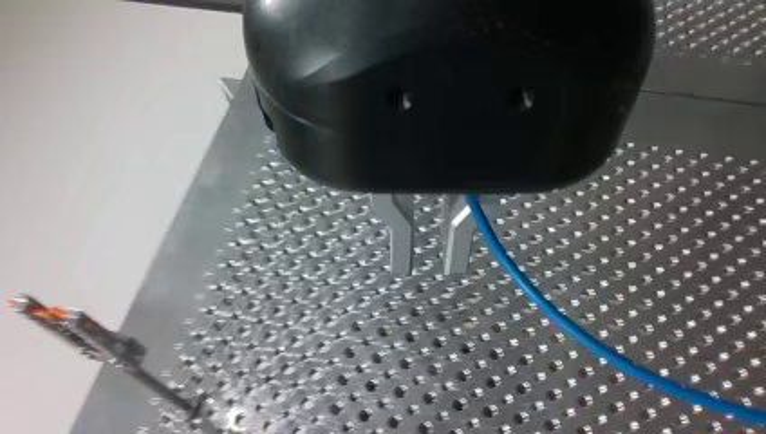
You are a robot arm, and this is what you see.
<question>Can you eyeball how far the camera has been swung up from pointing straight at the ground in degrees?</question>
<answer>approximately 34°</answer>
